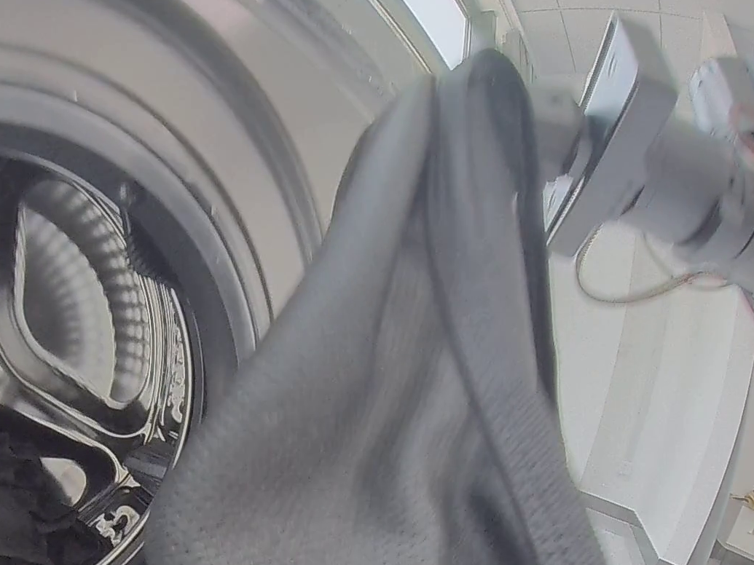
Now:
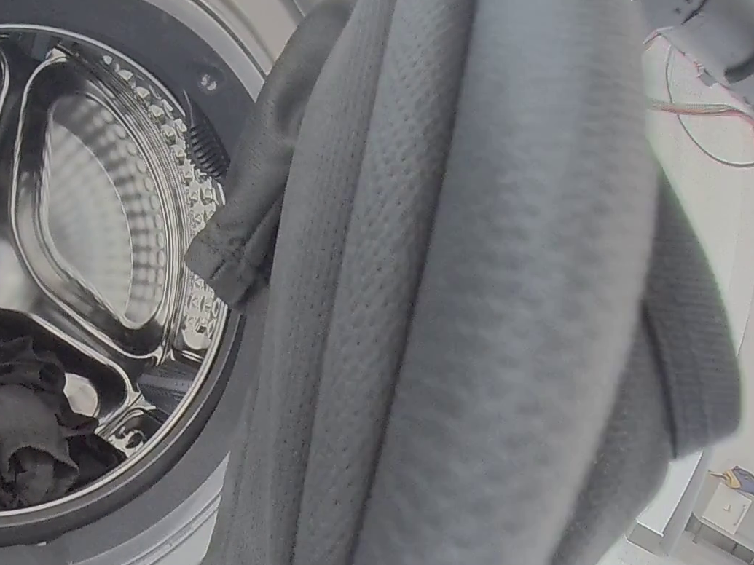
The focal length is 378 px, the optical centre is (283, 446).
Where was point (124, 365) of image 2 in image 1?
[111, 445]
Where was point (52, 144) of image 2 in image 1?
[25, 235]
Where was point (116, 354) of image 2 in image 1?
[102, 435]
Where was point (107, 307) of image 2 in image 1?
[90, 391]
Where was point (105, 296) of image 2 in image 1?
[88, 380]
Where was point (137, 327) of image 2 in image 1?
[122, 407]
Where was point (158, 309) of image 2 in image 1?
[145, 385]
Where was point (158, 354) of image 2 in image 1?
[145, 431]
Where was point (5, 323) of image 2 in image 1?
out of view
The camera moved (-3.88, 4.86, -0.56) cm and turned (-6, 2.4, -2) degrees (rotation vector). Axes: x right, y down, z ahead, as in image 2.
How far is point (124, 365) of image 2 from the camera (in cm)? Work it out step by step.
Match in image 1: (111, 445)
Lens distortion: too large to triangulate
Estimated depth ~ 47.5 cm
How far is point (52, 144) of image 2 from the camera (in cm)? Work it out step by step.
Match in image 1: (25, 235)
Lens distortion: too large to triangulate
Estimated depth ~ 29.0 cm
